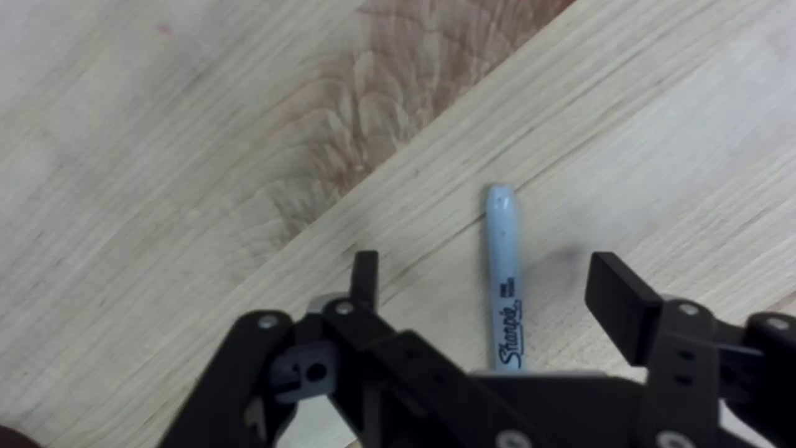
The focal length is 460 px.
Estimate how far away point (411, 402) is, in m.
0.083
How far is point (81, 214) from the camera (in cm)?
16.3
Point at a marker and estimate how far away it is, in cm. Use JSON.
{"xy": [505, 262], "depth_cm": 16.3}
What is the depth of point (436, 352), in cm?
9.4
